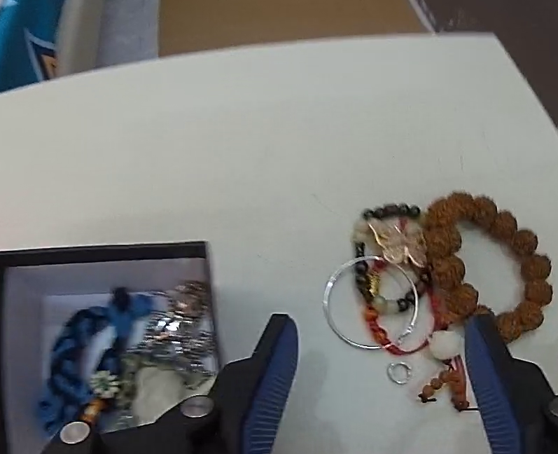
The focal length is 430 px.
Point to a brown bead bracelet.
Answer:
(486, 258)

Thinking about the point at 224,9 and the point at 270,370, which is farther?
the point at 224,9

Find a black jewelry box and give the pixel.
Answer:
[25,264]

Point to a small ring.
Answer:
[398, 374]

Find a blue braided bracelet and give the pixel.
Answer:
[77,349]

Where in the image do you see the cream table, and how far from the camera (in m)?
(236,160), 0.263 m

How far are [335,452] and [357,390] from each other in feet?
0.11

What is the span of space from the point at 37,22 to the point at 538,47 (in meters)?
0.83

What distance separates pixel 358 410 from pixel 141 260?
0.421 feet

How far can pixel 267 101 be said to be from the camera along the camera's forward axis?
0.28m

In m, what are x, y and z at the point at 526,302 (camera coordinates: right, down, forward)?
(0.146, 0.047, 0.224)

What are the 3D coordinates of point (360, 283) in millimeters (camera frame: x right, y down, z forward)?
(44, 31, 232)

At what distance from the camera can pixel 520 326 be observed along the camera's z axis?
216 millimetres

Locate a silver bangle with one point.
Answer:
[354,314]

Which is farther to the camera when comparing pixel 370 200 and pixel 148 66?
pixel 148 66

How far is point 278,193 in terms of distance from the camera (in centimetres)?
25.5

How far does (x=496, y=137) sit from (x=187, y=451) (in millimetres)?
300

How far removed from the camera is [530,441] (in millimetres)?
62

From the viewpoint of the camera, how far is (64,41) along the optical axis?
0.54m

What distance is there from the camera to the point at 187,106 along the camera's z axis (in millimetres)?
277

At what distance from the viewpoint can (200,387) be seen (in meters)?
0.20

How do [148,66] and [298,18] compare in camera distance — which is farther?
[298,18]

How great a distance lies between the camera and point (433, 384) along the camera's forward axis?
203 mm
